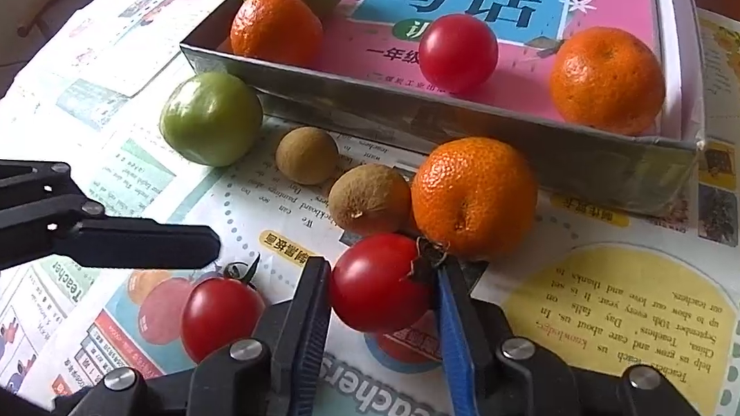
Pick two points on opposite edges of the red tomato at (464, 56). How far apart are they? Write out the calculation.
Physical span ≈ 3.0 cm
Edges: (423, 36), (493, 71)
Apparent span = √((493 - 423)² + (71 - 36)²) = 78 px
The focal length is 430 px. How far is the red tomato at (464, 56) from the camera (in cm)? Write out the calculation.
Distance = focal length · physical span / apparent span = 430 · 3.0 / 78 = 16.5 cm
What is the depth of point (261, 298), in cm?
12.8
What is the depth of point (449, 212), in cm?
12.2
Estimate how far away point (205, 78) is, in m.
0.17
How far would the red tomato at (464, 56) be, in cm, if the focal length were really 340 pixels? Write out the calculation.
Distance = focal length · physical span / apparent span = 340 · 3.0 / 78 = 13.1 cm
